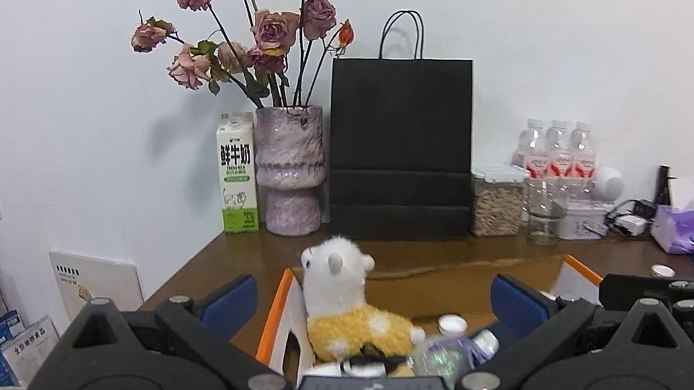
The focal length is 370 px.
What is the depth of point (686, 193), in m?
0.54
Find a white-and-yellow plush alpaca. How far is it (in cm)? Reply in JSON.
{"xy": [347, 309], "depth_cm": 31.2}
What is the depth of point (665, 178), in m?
0.73
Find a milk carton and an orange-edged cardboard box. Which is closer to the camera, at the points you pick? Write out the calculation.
Milk carton: at (237, 177), depth ≈ 67.3 cm
Orange-edged cardboard box: at (572, 268), depth ≈ 38.0 cm
Compare the depths: 38.0 < 67.3
Closer to the camera: orange-edged cardboard box
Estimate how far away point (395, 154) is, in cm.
64.4
